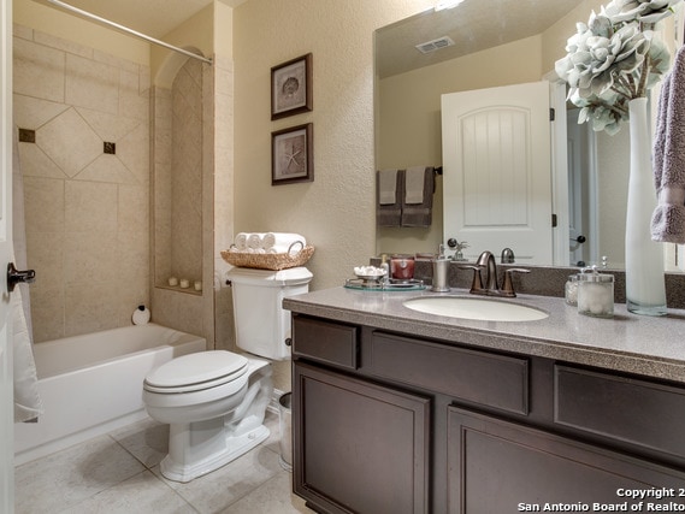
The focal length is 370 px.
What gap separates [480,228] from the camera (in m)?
1.53

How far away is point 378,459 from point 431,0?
1.79 m

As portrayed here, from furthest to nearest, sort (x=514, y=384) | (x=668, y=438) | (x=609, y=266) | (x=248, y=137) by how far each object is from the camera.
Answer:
(x=248, y=137) → (x=609, y=266) → (x=514, y=384) → (x=668, y=438)

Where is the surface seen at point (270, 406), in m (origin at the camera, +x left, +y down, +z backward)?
(0.43, 0.88, -2.19)

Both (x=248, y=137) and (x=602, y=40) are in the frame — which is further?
(x=248, y=137)

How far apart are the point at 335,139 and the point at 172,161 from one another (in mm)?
1618

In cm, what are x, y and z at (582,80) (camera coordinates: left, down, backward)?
(-70, -52, -112)

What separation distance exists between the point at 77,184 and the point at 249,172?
1242 mm

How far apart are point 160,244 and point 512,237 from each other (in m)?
2.48

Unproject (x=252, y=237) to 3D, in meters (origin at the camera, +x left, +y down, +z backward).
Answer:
(0.47, -0.10, -1.90)

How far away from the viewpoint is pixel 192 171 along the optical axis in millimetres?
2691

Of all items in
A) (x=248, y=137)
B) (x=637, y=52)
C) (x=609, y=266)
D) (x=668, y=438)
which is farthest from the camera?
(x=248, y=137)

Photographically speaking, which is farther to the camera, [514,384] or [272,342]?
[272,342]

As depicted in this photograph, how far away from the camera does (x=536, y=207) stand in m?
1.42

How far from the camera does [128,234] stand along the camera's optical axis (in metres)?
2.73

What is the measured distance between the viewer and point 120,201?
269 cm

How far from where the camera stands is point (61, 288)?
94.8 inches

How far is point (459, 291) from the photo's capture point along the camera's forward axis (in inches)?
57.9

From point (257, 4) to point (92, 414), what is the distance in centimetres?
252

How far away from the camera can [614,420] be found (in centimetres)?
76

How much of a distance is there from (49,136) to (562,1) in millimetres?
2867

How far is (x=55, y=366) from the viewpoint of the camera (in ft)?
7.48

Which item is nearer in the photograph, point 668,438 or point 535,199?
point 668,438
